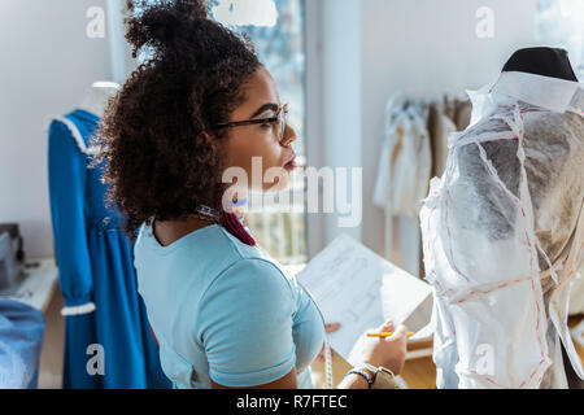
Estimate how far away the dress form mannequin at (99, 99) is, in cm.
136.0
